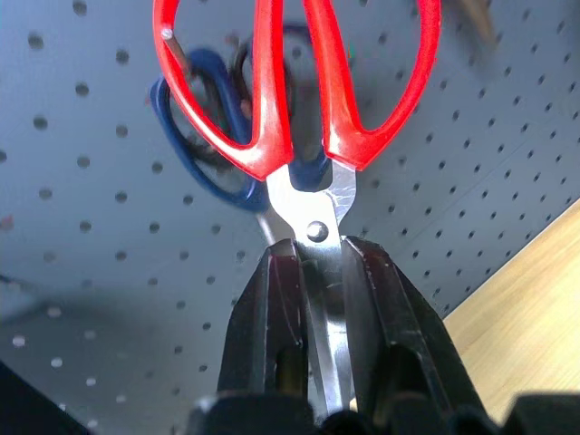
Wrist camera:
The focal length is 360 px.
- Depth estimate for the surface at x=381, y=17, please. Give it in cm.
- 19.5 centimetres from the camera.
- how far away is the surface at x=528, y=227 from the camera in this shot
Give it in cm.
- 30.1 centimetres or so.
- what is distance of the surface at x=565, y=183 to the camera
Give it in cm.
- 29.8 centimetres from the camera.
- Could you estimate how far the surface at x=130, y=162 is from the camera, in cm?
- Close to 18.0 centimetres.
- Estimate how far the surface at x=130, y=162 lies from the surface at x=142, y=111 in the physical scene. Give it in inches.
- Roughly 1.1 inches.
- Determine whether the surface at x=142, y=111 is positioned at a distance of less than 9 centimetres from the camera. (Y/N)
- N.
